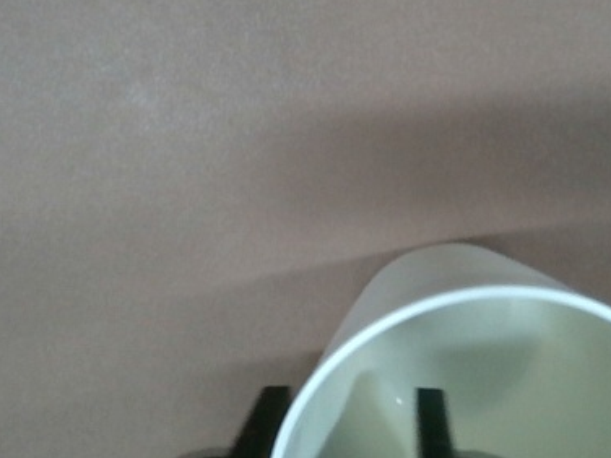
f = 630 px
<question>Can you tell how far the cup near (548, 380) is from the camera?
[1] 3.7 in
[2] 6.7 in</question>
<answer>[2] 6.7 in</answer>
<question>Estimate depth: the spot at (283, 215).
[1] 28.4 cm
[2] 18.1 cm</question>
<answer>[2] 18.1 cm</answer>
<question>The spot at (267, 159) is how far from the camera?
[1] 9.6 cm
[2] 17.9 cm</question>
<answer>[2] 17.9 cm</answer>
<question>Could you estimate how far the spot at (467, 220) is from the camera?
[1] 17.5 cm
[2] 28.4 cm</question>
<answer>[1] 17.5 cm</answer>
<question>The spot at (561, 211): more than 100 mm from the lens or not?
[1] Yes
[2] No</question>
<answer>[1] Yes</answer>
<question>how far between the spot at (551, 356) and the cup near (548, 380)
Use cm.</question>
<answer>0.7 cm</answer>
